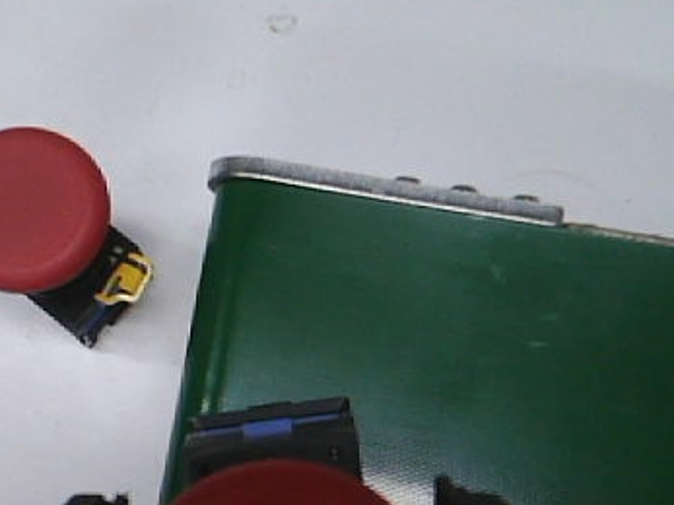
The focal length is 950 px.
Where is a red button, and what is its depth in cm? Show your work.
Location: (24, 208)
Endpoints: (23, 129), (23, 292)
Size in pixels = 292 − 129 = 163 px
True size ≈ 3.7 cm
Distance = focal length × true size ÷ size in pixels = 950 × 3.7 ÷ 163 = 21.6 cm
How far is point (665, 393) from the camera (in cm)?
21.2
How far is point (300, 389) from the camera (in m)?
0.210
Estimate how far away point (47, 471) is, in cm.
27.5
